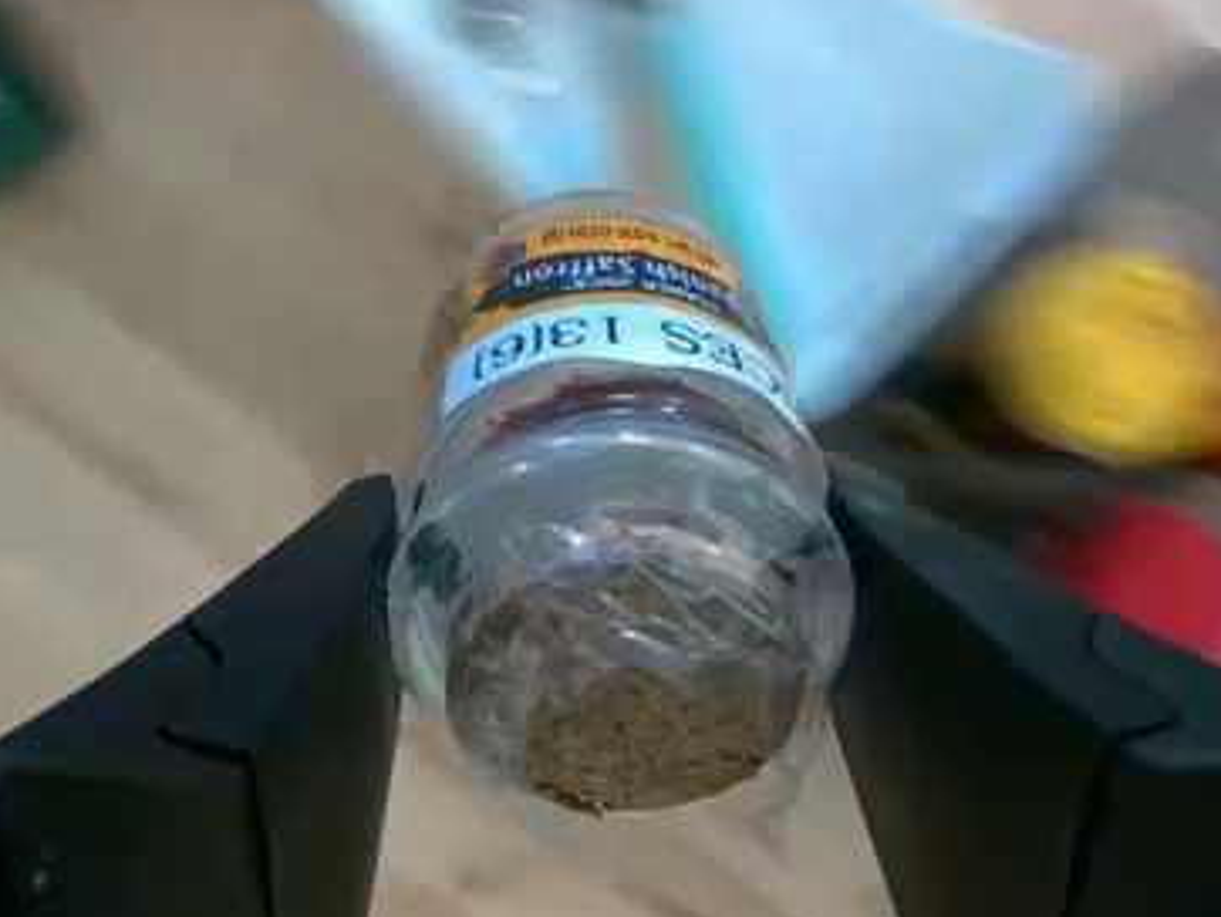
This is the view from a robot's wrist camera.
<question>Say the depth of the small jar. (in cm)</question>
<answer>7.9</answer>
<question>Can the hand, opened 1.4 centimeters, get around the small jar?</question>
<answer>No.</answer>
